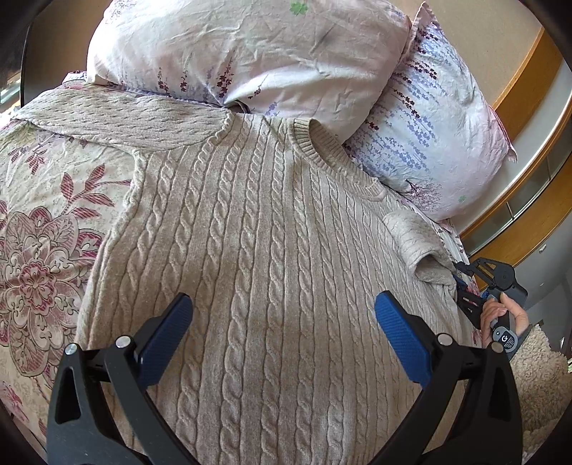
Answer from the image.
From where this photo was taken, how far away is the point at (389, 353)?

17.1cm

does the point at (166, 191) sit closer to the lens than the point at (166, 378) does
Reply YES or NO.

NO

Let me know whether the point at (173, 197) is farther from the camera than 8cm. Reply YES or NO.

YES

How far from the camera would you say the point at (473, 241) is?

120.7cm

In this photo, does the point at (352, 263) lie less than 13cm from the point the shot was taken from? Reply YES or NO.

NO

Say how far the point at (164, 125) is from the point at (352, 263).

26.4cm

